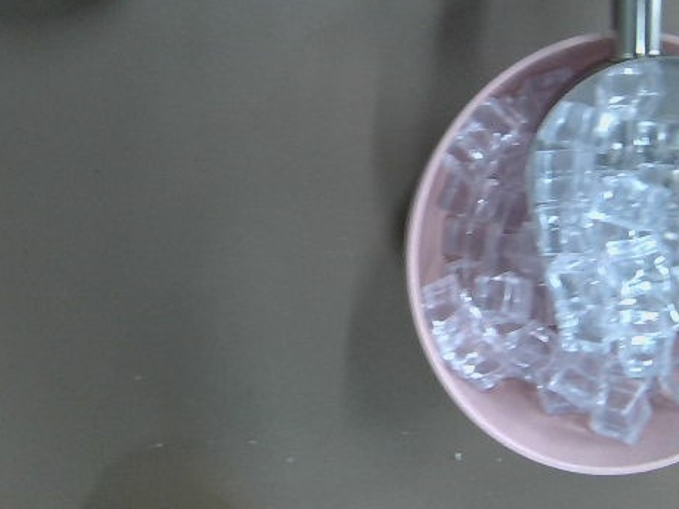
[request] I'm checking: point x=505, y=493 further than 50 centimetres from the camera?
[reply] No.
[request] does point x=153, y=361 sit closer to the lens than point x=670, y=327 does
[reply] No.
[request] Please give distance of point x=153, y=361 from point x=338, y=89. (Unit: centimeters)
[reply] 18.3 centimetres.
